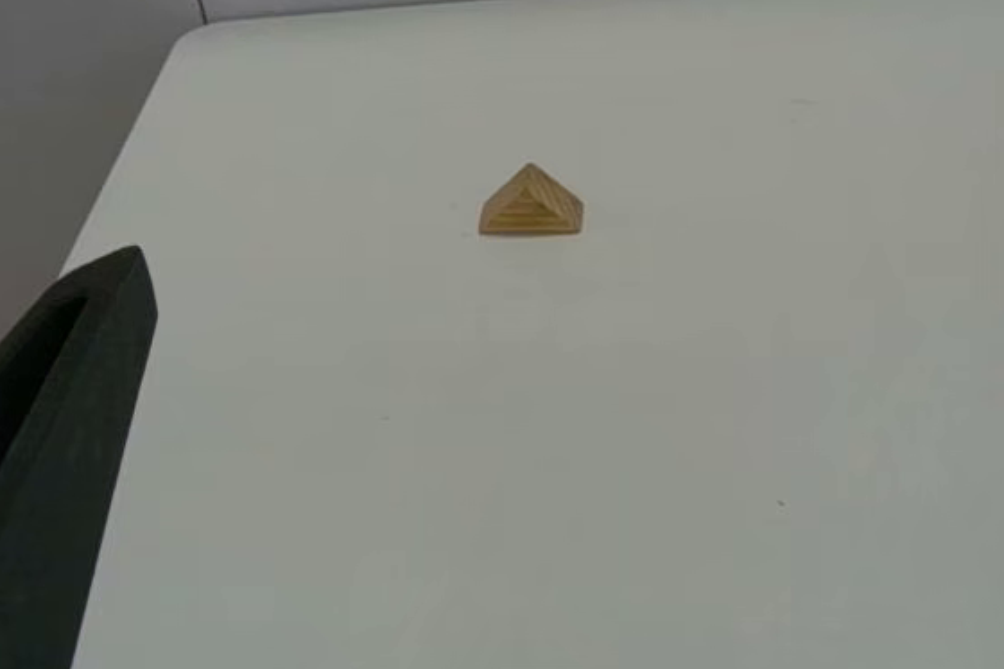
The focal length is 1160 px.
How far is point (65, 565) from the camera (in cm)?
9.1
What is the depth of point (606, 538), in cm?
40.3
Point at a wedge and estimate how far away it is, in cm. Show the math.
Pixel: (531, 203)
Edge pixels: (488, 199), (579, 199)
Span in the image = 579 - 488 = 91 px
Physical span ≈ 4.3 cm
Distance from the camera = focal length · physical span / span in the image = 1160 · 4.3 / 91 = 54.8 cm
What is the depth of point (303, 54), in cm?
69.1
